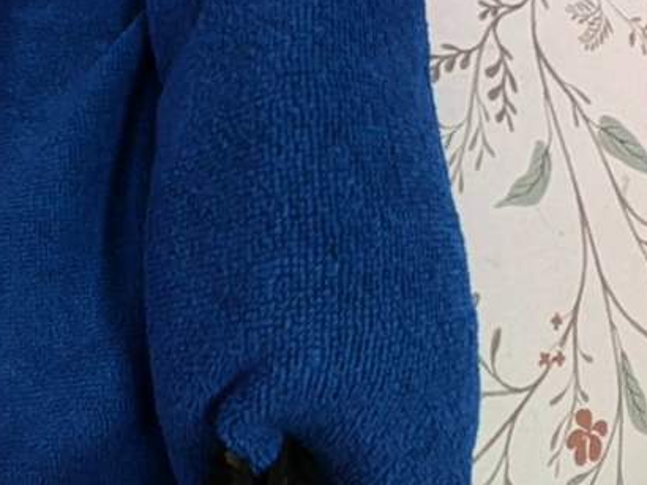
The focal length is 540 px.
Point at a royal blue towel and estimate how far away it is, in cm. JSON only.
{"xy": [313, 315], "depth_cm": 7.3}
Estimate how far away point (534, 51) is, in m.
0.156
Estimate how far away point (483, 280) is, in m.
0.131
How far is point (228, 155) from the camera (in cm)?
8.0
